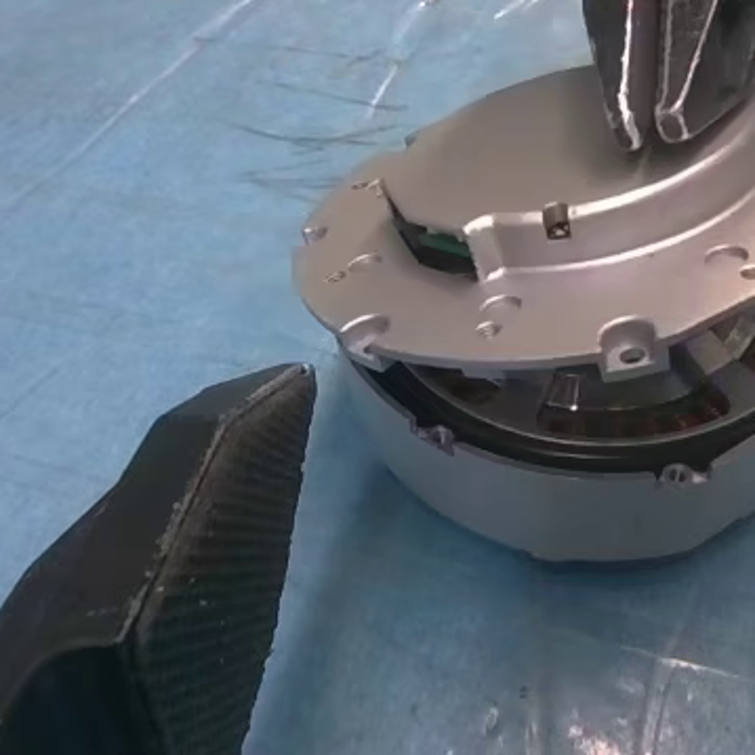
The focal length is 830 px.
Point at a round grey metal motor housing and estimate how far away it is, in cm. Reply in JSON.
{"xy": [592, 335], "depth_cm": 9.9}
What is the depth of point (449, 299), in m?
0.113
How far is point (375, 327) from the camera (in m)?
0.114
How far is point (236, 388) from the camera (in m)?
0.090
